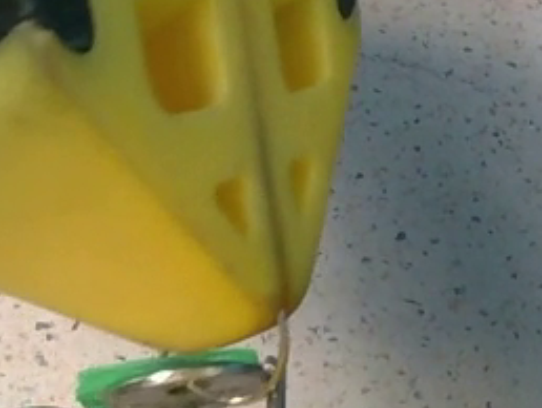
What depth would a depth sensor at the camera report for pixel (114, 76)?
[A] 6 centimeters [B] 4 centimeters
=> [A] 6 centimeters
How much further from the camera does pixel (387, 141) appear to be than pixel (47, 207)?
[A] 37 centimeters [B] 25 centimeters [C] 84 centimeters [D] 56 centimeters
=> [B] 25 centimeters
Does pixel (465, 303) appear closer to the camera than pixel (215, 253) in this picture?
[A] Yes [B] No
=> [B] No
Pixel (47, 207) and pixel (206, 57): distance? A rough figure will do.
=> 2 centimeters
Length of the straight line joining pixel (215, 253) and pixel (538, 331)?
[A] 15 centimeters [B] 7 centimeters [C] 23 centimeters [D] 10 centimeters
=> [C] 23 centimeters
What's nearer the camera in this picture, pixel (206, 57) or pixel (538, 331)?
[A] pixel (538, 331) [B] pixel (206, 57)
=> [B] pixel (206, 57)
Give an estimate of the distance between pixel (387, 141) and pixel (465, 303).
[A] 3 centimeters [B] 7 centimeters
=> [B] 7 centimeters
